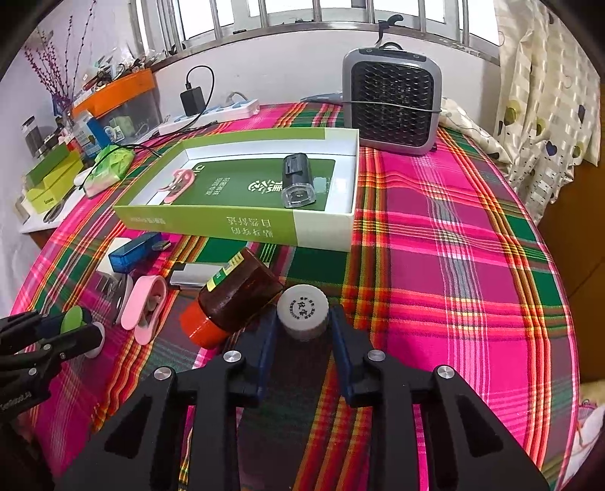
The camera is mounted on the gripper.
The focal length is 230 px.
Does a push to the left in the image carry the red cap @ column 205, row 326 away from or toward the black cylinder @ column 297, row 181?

away from

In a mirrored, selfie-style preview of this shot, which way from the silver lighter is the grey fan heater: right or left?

left

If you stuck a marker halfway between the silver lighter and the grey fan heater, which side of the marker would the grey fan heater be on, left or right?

right

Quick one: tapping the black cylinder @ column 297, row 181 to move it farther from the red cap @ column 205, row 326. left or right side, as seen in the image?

left

